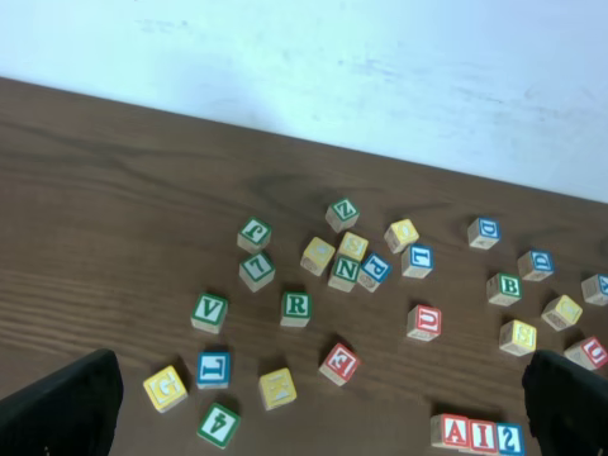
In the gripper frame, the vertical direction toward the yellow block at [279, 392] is down.
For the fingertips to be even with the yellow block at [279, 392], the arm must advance 22.2 centimetres.
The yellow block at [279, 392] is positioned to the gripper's left.
